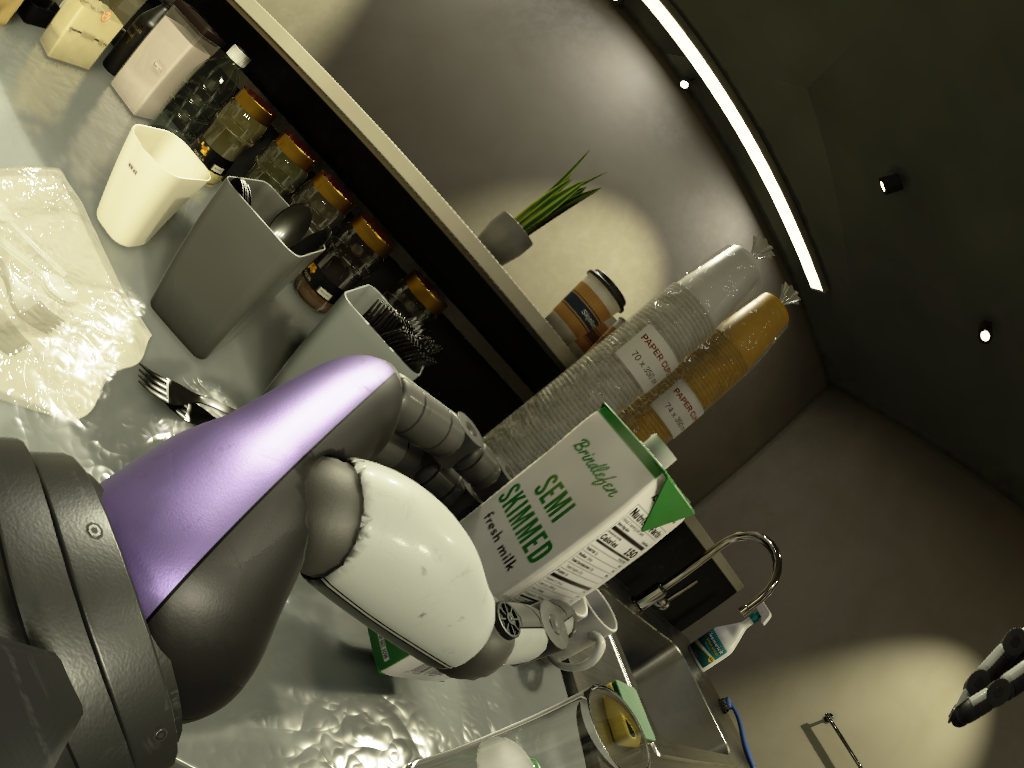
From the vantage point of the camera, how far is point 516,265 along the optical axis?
2.013 metres

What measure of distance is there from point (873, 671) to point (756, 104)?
2632mm

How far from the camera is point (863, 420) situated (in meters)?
2.177

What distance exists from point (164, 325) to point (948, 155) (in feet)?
6.167

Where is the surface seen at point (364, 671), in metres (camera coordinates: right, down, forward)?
(-0.107, 0.208, 0.256)

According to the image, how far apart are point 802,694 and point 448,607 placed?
7.668 feet

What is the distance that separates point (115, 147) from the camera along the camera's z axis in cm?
33.8

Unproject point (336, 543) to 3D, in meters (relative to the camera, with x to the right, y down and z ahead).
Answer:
(-0.050, 0.045, 0.112)

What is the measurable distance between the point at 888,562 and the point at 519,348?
2256mm

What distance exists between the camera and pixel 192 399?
27.6 cm

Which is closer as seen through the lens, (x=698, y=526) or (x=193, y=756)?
(x=193, y=756)

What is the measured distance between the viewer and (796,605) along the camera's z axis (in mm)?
1751

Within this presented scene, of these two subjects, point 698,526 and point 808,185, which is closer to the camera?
point 698,526

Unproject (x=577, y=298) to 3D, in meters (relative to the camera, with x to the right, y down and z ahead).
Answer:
(0.104, -0.136, 0.681)

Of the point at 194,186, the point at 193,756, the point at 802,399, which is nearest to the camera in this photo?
the point at 193,756

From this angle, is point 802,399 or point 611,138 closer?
point 611,138

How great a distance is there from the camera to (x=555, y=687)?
436 mm

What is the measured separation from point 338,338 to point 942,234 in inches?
74.71

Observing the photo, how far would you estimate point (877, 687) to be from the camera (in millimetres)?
1122

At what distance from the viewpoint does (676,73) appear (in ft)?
5.687

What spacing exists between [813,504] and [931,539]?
795mm

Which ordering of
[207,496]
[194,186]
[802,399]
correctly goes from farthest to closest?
[802,399], [194,186], [207,496]

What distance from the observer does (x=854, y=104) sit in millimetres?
978
